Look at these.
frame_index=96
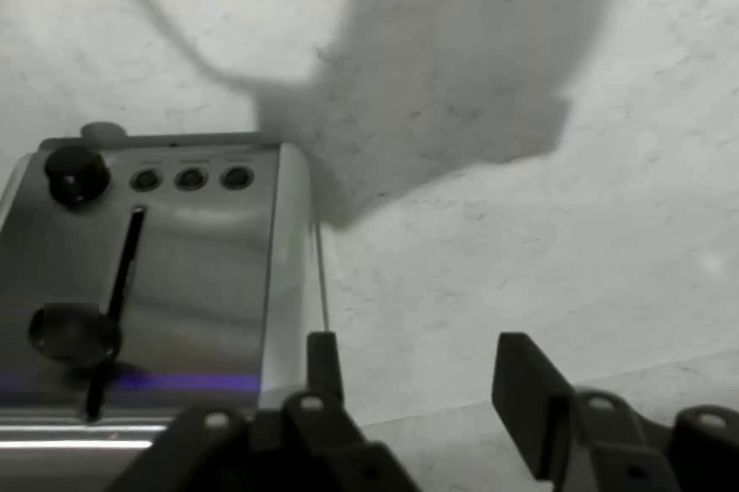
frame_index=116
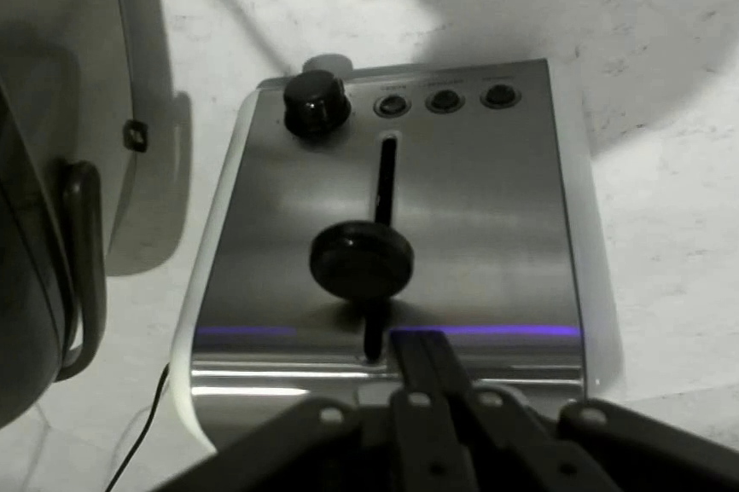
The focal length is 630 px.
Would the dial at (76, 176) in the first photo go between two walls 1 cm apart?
Nope

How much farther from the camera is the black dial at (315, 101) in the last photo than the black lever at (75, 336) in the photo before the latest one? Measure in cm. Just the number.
3.8

